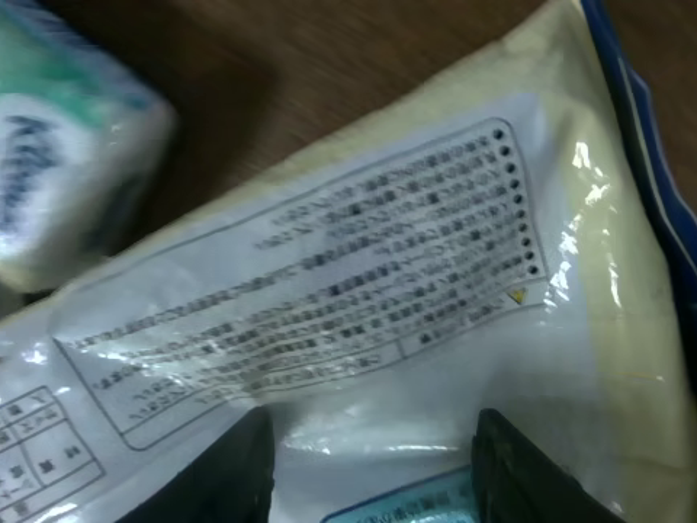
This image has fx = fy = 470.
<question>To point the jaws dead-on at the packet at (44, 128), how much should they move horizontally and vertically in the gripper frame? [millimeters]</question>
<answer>Move the gripper 67 mm to the left and 56 mm up.</answer>
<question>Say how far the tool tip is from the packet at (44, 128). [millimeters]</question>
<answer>91 mm away.</answer>
